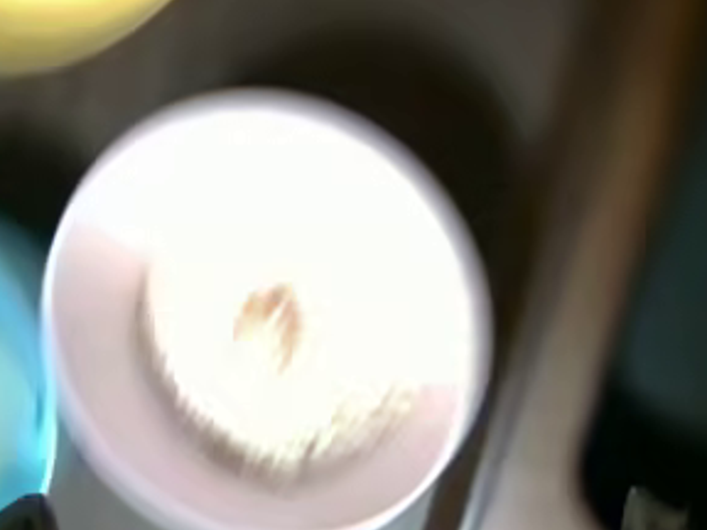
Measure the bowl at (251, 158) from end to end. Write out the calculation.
Real size ≈ 13.8 cm
Edge pixels: (100, 160), (428, 488)
Size in pixels = √((428 − 100)² + (488 − 160)²) = 464 px
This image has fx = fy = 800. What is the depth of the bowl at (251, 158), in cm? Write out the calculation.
Depth = focal length × real size ÷ size in pixels = 800 × 13.8 ÷ 464 = 23.8 cm
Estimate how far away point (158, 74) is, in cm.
25.0
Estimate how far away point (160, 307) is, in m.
0.259
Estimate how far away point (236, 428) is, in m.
0.263
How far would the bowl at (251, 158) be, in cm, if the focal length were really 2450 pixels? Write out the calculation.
Depth = focal length × real size ÷ size in pixels = 2450 × 13.8 ÷ 464 = 72.9 cm
